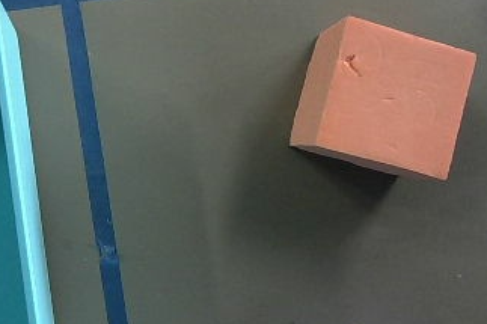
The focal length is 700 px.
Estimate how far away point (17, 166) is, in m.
0.26
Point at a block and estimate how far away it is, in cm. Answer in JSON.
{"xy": [385, 89], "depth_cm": 31.5}
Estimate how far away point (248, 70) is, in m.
0.37
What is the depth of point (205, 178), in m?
0.37
